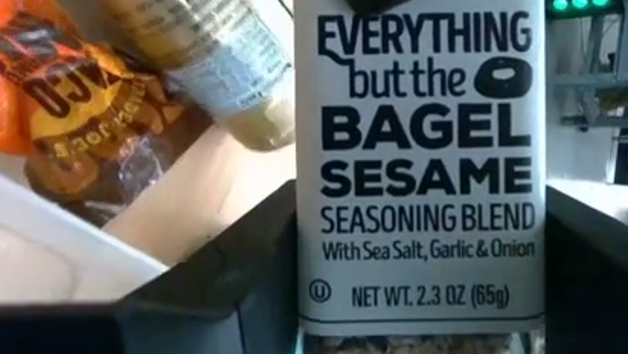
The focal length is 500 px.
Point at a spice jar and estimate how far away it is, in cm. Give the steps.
Pixel: (422, 92)
Endpoints: (297, 118), (543, 118)
Span in pixels = 543 - 297 = 246 px
Actual span ~ 4.0 cm
Distance from the camera = focal length * actual span / span in pixels = 500 * 4.0 / 246 = 8.1 cm
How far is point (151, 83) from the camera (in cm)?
19.8
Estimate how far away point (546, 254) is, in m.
0.08
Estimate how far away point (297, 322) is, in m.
0.09
